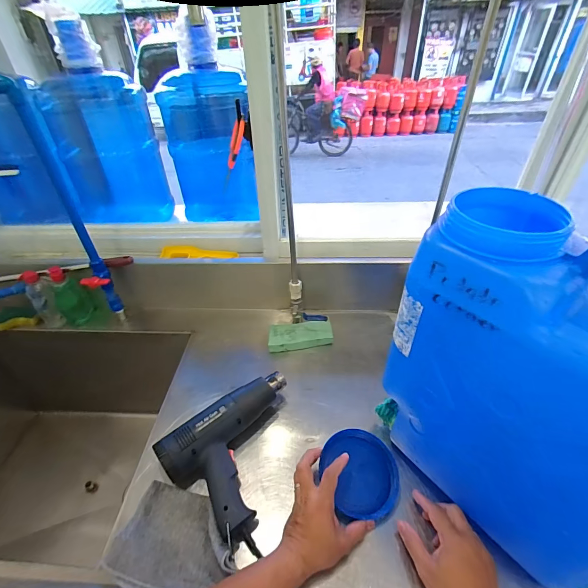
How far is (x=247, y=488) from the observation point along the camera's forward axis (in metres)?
0.530

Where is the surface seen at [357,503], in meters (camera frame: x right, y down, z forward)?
(0.098, 0.324, 0.499)

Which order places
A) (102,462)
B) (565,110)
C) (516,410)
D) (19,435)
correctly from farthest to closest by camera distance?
(102,462), (19,435), (565,110), (516,410)

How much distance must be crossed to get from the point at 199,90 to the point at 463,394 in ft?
2.806

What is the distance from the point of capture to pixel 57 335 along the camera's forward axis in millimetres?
1059

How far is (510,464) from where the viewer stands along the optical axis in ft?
1.175

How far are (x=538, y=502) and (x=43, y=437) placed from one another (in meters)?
1.303

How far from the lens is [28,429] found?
1.009 m

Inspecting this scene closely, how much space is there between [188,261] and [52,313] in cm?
37.1

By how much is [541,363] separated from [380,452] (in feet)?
1.065

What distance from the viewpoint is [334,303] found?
2.932 feet

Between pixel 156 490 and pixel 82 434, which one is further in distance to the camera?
pixel 82 434

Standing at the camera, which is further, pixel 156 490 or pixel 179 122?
pixel 179 122

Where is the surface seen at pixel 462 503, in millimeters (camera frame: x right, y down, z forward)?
(241, 299, 465)

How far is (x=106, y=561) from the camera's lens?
1.442 feet

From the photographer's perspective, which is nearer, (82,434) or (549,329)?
(549,329)

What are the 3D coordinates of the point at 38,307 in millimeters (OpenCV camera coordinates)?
(-620, 33, 778)

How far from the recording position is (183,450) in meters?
0.512

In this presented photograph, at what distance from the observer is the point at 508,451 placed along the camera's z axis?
35.3 centimetres

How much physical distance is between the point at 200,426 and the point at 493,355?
0.442 m

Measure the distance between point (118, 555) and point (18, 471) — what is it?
803 mm

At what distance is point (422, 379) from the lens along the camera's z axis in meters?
0.416

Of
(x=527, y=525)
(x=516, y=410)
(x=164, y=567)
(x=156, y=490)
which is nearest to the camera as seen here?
(x=516, y=410)
